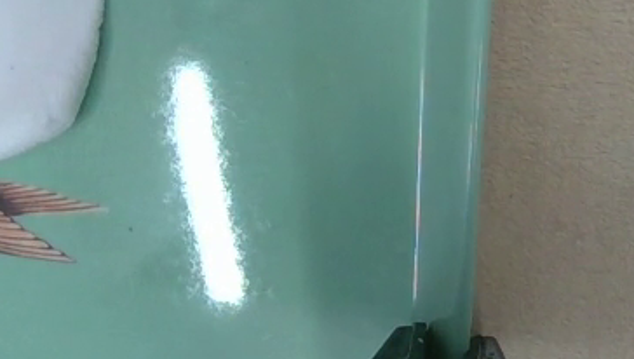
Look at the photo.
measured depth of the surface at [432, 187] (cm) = 14
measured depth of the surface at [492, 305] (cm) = 15
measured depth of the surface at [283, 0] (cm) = 13
